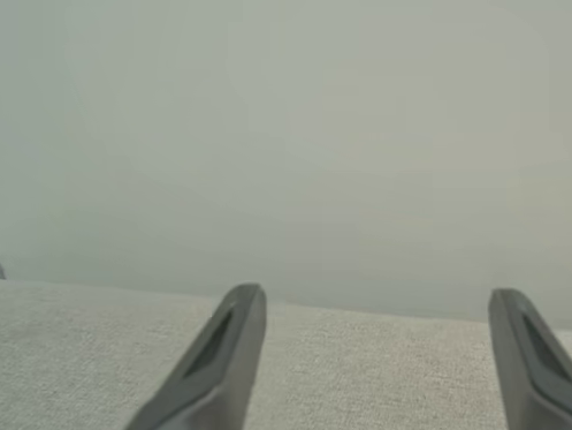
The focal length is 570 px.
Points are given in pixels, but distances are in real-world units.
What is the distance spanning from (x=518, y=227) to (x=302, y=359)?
299mm

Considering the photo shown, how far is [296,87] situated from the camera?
0.596 metres

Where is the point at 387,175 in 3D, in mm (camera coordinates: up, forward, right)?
(41, 592, 106)

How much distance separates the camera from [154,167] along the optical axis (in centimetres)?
70.8

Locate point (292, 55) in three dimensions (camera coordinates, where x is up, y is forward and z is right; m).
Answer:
(0.159, 0.586, 0.007)

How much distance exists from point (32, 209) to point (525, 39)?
66.1cm

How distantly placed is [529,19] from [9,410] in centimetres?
49.7

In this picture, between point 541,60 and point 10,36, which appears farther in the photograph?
point 10,36

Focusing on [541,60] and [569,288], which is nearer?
[541,60]

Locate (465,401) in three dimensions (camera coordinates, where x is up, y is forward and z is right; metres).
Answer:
(-0.112, 0.324, 0.107)

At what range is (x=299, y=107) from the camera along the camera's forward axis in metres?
0.604

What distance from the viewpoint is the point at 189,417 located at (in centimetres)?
8.0

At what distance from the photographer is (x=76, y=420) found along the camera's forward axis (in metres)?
0.335

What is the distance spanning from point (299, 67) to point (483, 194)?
0.745 ft

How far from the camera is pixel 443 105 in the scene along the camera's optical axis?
543 mm

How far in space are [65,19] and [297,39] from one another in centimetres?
27.9

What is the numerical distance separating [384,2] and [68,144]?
43.5cm

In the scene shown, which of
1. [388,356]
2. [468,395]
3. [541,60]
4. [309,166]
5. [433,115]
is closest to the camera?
[468,395]

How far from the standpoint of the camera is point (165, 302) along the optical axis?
1.566ft

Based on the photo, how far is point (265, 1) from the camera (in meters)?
0.578

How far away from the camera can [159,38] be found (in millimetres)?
639

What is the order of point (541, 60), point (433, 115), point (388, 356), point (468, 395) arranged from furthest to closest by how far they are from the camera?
1. point (433, 115)
2. point (541, 60)
3. point (388, 356)
4. point (468, 395)

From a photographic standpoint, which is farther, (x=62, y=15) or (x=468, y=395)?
(x=62, y=15)
